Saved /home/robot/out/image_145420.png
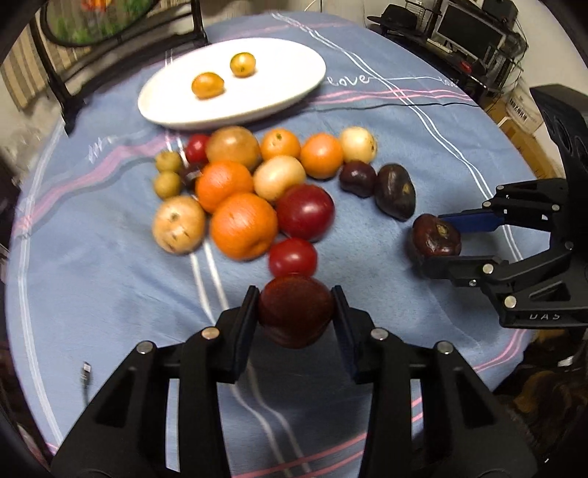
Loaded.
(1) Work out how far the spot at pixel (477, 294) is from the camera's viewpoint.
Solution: 0.15 metres.
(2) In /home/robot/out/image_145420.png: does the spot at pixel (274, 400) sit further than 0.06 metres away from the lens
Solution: Yes.
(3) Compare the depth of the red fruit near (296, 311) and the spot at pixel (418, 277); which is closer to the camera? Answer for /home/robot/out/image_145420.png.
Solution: The red fruit near (296, 311).
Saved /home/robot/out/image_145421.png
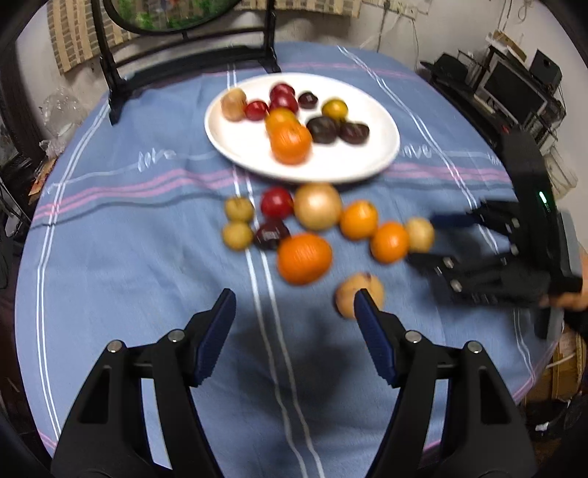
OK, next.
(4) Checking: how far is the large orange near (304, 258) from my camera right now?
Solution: 0.17 metres.
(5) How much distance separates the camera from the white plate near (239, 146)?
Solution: 0.25 metres.
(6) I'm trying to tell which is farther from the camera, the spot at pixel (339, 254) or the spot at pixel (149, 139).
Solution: The spot at pixel (149, 139).
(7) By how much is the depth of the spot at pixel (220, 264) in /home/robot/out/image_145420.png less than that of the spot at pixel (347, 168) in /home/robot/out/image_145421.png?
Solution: 0.09 metres.
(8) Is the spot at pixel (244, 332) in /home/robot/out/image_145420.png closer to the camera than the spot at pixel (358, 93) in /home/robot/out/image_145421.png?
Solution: Yes.
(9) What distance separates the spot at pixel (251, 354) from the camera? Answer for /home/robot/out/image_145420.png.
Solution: 0.13 metres.
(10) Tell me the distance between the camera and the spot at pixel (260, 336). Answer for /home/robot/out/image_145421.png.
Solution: 0.17 metres.
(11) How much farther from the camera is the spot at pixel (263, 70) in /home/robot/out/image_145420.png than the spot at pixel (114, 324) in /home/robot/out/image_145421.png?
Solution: 0.12 metres.
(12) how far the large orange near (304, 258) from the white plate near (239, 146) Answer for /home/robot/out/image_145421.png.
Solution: 0.17 metres.
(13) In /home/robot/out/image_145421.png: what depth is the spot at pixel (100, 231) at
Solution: 0.19 metres.
